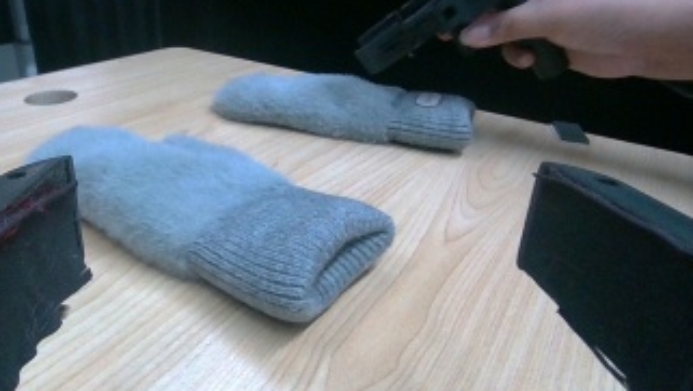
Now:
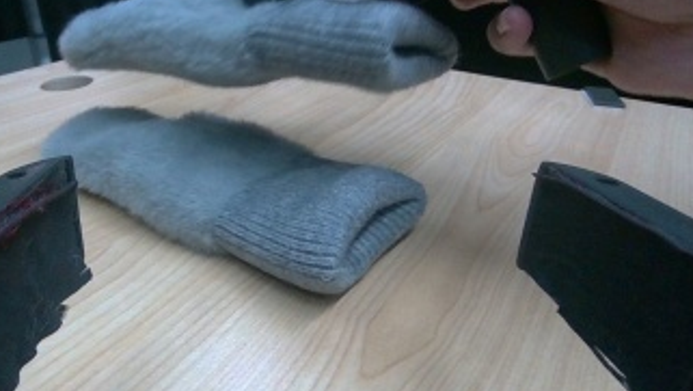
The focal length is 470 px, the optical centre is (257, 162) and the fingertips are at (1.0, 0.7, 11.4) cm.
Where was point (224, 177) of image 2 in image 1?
[201, 204]
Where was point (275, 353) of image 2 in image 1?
[242, 379]
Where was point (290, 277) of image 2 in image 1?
[259, 305]
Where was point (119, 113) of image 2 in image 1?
[101, 133]
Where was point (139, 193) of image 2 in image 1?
[117, 216]
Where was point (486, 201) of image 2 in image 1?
[453, 233]
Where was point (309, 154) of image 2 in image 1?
[285, 182]
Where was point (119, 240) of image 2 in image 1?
[96, 262]
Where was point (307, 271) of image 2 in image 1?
[276, 300]
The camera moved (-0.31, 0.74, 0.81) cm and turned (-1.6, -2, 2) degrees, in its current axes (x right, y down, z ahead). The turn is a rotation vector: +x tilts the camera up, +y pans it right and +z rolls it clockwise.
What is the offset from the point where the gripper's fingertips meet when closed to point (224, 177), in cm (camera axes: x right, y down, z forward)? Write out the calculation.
Same point in image 1: (201, 204)
Lens distortion: small
Without the rotation = (201, 204) rotated by (1.6, 2, -2) degrees = (219, 192)
Disparity in y = 192 - 177 = 15 px
Pixels from centre = 192 - 162 = 30 px
Depth = (focal length * move down - pixels from centre * move ahead) / disparity = (470 * 0.74 - 30 * 0.81) / 15 = (347.8 - 24.3) / 15 = 323.5 / 15 = 21.6 cm
Right of the camera = (x - centre x) * depth / focal length = (224 - 257) * 21.6 / 470 = -1.5 cm
Down from the camera = (y - centre y) * depth / focal length = (177 - 162) * 21.6 / 470 = 0.7 cm
From the fingertips = (right, down, depth) - fingertips = (-1.5, 0.7, 21.6) - (1.0, 0.7, 11.4) = (-2.5, 0.0, 10.2) cm
Would the fingertips close on that exact spot? no
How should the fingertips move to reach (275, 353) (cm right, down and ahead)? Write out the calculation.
Same point in image 1: (242, 379)
Lens distortion: small, but the parallax is too slight for a reliable depth
Depth by eye ~ 16.7 cm
Right of the camera = (x - centre x) * depth / focal length = (275 - 257) * 16.7 / 470 = 0.6 cm
Down from the camera = (y - centre y) * depth / focal length = (353 - 162) * 16.7 / 470 = 6.8 cm
From the fingertips = (right, down, depth) - fingertips = (0.6, 6.8, 16.7) - (1.0, 0.7, 11.4) = (-0.4, 6.1, 5.3) cm
Would the fingertips close on that exact spot? no
